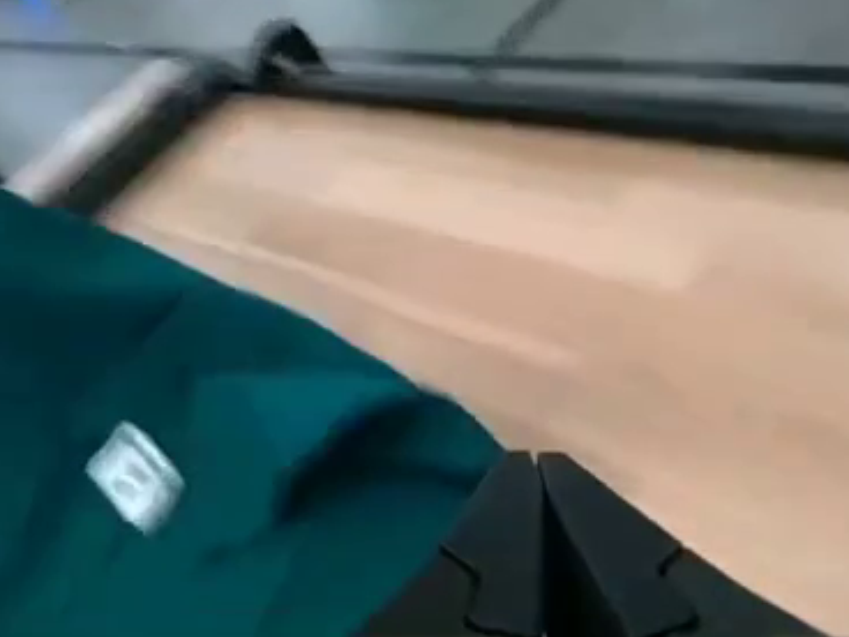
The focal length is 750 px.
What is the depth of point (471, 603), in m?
0.064
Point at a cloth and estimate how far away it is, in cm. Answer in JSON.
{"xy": [5, 575], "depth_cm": 38.9}
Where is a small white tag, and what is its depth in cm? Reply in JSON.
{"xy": [139, 481], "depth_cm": 39.3}
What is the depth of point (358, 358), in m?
0.365
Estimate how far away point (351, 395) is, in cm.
33.1
